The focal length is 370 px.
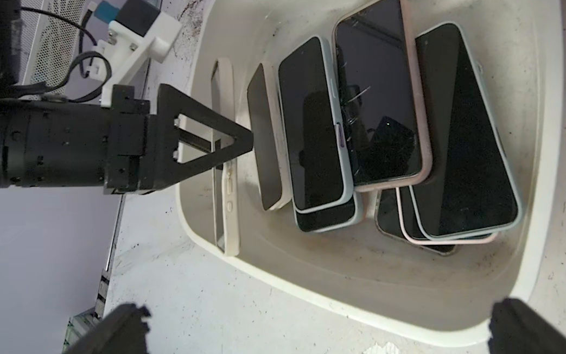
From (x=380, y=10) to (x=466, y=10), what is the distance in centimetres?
7.5

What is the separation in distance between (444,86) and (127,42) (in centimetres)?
24.8

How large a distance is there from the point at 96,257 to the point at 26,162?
22.37 inches

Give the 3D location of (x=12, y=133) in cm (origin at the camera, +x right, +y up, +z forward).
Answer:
(-16.5, 2.7, 23.9)

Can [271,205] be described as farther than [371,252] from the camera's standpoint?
Yes

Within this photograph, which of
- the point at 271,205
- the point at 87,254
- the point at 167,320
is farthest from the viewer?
the point at 87,254

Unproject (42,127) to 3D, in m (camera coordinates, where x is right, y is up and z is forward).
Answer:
(-0.152, 0.032, 0.245)

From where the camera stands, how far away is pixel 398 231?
314 mm

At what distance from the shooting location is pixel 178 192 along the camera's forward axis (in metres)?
0.42

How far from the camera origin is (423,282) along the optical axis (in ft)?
0.96

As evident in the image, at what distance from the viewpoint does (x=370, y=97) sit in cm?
29.9

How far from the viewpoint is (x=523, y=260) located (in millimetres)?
195

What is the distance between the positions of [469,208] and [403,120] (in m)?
0.07

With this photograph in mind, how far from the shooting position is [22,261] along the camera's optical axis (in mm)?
675

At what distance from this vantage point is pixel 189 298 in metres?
0.53

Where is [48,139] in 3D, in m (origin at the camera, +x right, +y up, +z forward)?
(-0.148, 0.024, 0.246)

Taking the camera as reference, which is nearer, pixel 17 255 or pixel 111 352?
pixel 111 352

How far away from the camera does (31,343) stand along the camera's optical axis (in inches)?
28.17

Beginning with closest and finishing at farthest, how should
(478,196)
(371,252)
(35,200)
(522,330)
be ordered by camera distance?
(522,330)
(478,196)
(371,252)
(35,200)

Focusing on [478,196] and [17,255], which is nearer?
[478,196]

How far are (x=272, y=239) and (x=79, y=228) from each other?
48.8 centimetres

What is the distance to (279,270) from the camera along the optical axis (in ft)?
1.07

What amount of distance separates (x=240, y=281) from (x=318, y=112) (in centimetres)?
22.7
